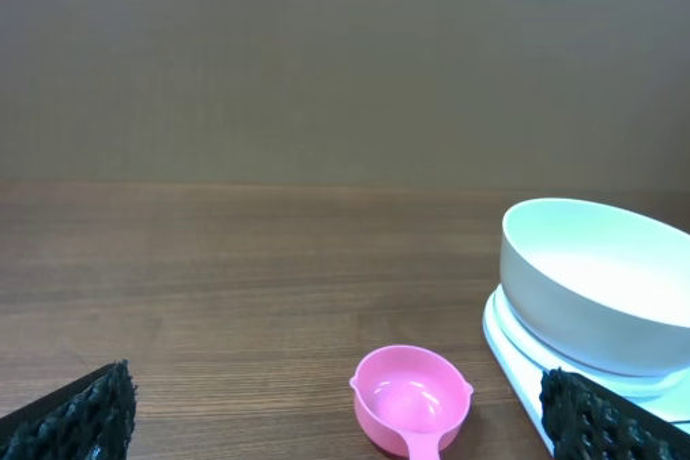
(1) Side of the scale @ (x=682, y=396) with respect to the end effector: left or right? Answer in JSON.
Solution: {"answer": "right"}
(2) Along the direction of approach, how far does the pink scoop lie ahead of the tips (mm)? Answer in JSON.
Solution: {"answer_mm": 159}
(3) left or right of the jaws: the pink scoop
Answer in JSON.
Solution: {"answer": "right"}
(4) Would the hand remain short of the scale following a 200 mm forward move along its axis? Answer in JSON.
Solution: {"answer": false}
